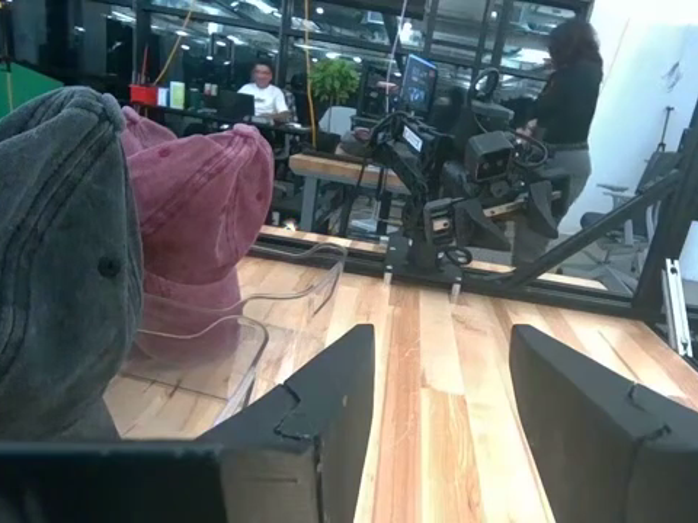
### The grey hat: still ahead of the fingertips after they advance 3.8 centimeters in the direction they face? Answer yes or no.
Yes.

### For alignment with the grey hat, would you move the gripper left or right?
left

